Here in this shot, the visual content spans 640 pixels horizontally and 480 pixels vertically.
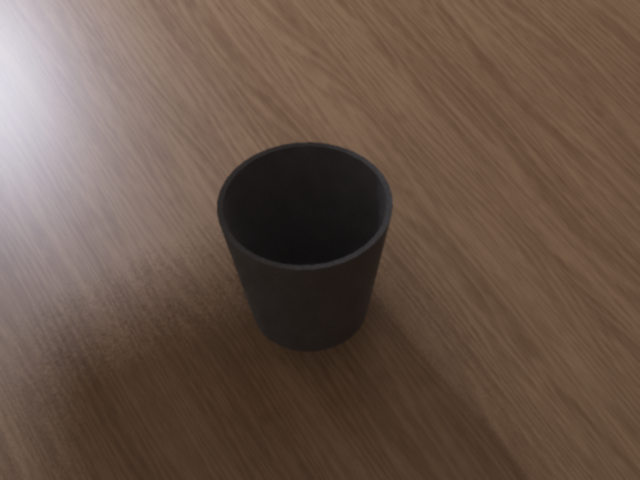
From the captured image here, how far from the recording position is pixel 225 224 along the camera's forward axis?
80.9cm

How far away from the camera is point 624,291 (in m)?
0.879

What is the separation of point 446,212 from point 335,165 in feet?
0.334

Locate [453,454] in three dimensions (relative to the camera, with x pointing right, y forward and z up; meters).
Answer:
(0.068, 0.809, -0.110)

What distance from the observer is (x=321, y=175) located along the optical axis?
2.810 feet

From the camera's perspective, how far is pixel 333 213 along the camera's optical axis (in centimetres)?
87.0

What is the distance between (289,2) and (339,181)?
0.790 ft

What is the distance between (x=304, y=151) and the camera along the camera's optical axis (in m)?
0.848

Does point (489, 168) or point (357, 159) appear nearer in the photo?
point (357, 159)

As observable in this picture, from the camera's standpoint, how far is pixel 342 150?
0.843 metres

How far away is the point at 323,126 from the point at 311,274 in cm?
20.4

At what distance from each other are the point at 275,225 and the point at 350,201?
0.045 meters

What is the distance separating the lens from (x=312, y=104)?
3.245 feet

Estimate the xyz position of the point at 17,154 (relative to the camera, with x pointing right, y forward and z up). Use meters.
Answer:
(-0.185, 0.966, 0.052)

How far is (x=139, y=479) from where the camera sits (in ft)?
2.639

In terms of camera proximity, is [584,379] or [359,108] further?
[359,108]

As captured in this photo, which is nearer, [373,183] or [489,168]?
[373,183]
